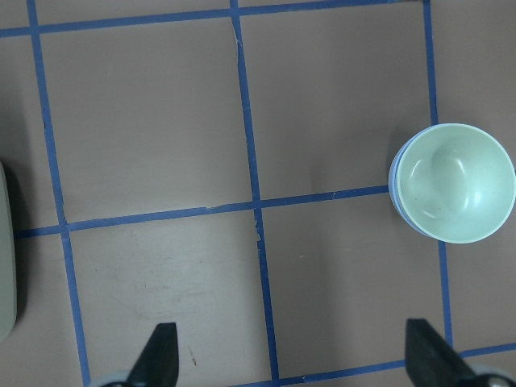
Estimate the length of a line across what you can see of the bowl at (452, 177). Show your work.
True size: about 13.5 cm
Edge pixels: (452, 123), (452, 242)
Size in the image = 242 - 123 = 119 px
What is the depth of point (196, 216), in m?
0.472
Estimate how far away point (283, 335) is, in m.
0.490
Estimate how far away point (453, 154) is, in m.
0.471
